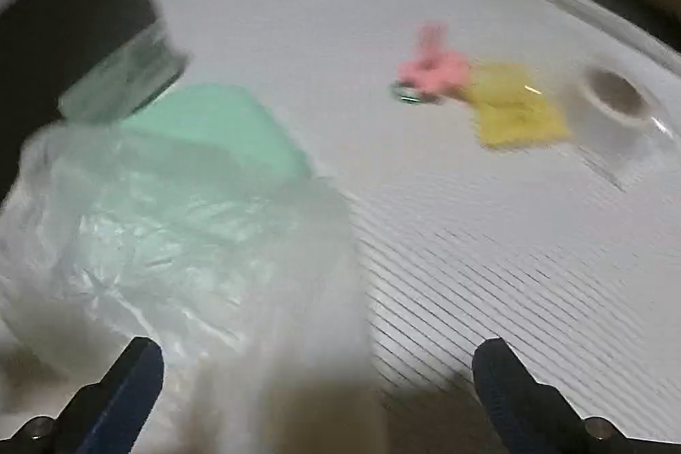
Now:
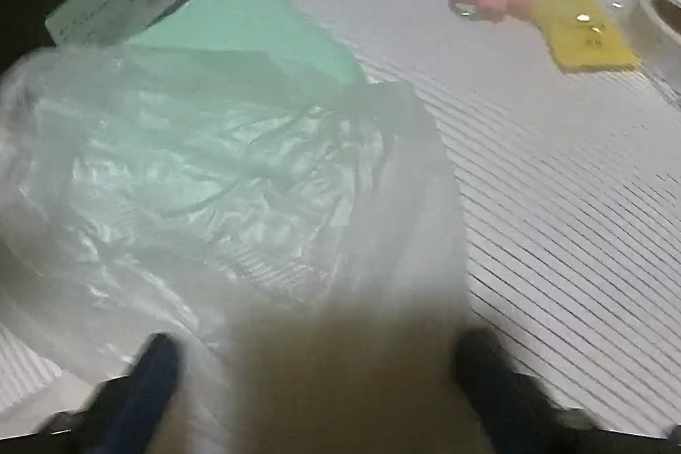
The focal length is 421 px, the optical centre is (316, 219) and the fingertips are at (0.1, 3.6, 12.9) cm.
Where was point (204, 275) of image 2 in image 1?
[168, 310]
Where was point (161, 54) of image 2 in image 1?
[149, 139]
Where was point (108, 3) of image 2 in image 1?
[109, 85]
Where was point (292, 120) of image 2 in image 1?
[239, 205]
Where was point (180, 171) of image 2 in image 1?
[158, 233]
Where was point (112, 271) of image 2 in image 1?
[102, 301]
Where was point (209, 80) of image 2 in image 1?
[183, 166]
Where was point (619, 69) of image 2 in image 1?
[545, 143]
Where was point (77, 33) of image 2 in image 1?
[84, 110]
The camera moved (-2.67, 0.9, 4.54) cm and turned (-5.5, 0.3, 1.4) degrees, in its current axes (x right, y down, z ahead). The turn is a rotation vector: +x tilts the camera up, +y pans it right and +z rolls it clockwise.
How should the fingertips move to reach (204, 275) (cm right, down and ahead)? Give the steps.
Same point in image 1: (168, 310)
Lens distortion: too large to triangulate
Depth by eye ≈ 13.7 cm
Right of the camera ≈ -3.8 cm
Down from the camera ≈ 1.9 cm
Offset = (right, down, depth) - fingertips = (-3.8, 1.9, 13.7) - (0.1, 3.6, 12.9) = (-3.9, -1.7, 0.8) cm
If I closed now, would that point be between the fingertips? maybe
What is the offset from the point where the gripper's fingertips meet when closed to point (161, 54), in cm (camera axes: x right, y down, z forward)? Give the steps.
Same point in image 1: (149, 139)
Lens distortion: too large to triangulate
Depth by eye ≈ 16.2 cm
Right of the camera ≈ -6.7 cm
Down from the camera ≈ -7.1 cm
Offset = (right, down, depth) - fingertips = (-6.7, -7.1, 16.2) - (0.1, 3.6, 12.9) = (-6.8, -10.7, 3.3) cm
If I closed now, would that point be between the fingertips? no
